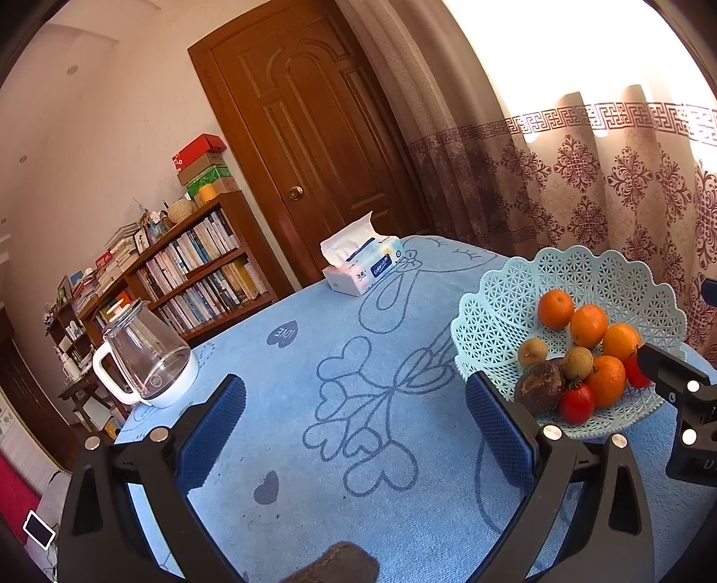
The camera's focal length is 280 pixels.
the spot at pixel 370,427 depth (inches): 9.1
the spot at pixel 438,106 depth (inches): 29.5
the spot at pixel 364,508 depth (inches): 6.4
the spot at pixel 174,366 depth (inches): 16.3
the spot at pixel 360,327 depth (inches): 14.8
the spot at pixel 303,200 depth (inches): 51.8
